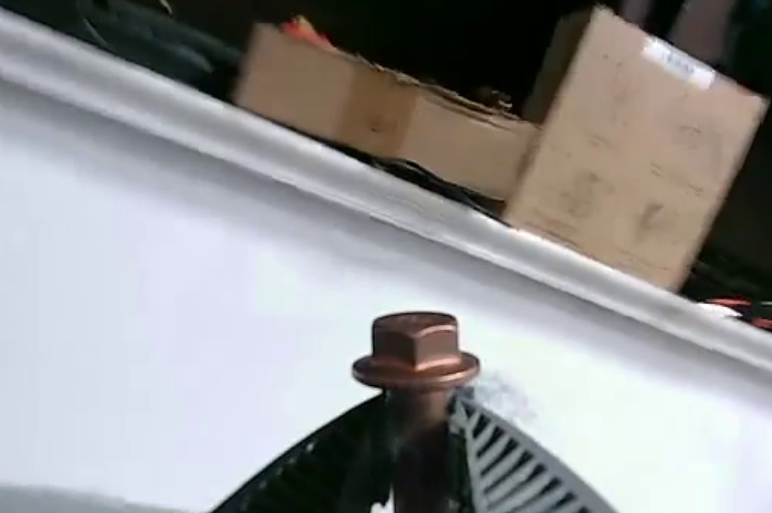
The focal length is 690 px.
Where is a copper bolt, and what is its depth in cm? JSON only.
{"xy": [416, 362], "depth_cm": 12.6}
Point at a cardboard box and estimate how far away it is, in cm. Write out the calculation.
Pixel: (648, 132)
Edge pixels: (591, 257), (682, 53)
Span in pixels = sqrt((682 - 591)^2 + (257 - 53)^2) = 223 px
Actual span ≈ 17.3 cm
Distance from the camera = focal length * actual span / span in pixels = 690 * 17.3 / 223 = 53.5 cm
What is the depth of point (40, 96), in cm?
38.3
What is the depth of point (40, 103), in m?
0.383
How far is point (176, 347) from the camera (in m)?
0.442
